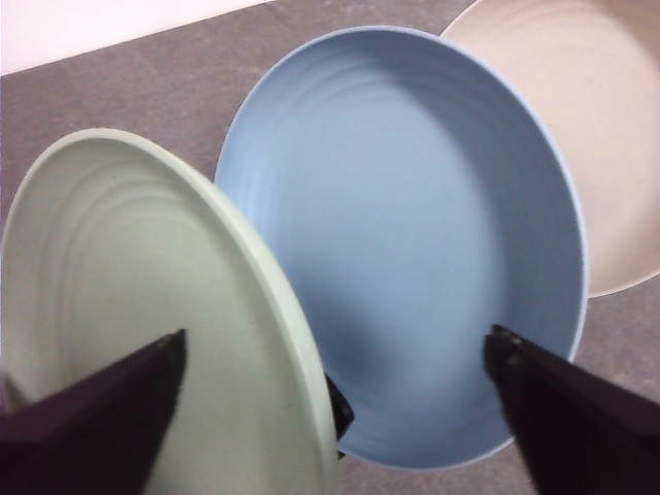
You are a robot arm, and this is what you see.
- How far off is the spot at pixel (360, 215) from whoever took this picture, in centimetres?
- That's 24.5 centimetres.
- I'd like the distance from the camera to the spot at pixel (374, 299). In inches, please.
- About 9.6 inches from the camera.
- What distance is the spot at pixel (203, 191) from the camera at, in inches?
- Its depth is about 5.4 inches.
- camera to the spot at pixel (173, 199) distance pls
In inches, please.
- Somewhere near 6.6 inches.
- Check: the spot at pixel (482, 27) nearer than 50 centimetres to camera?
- yes
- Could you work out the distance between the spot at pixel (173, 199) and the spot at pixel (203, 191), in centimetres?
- The distance is about 3.6 centimetres.
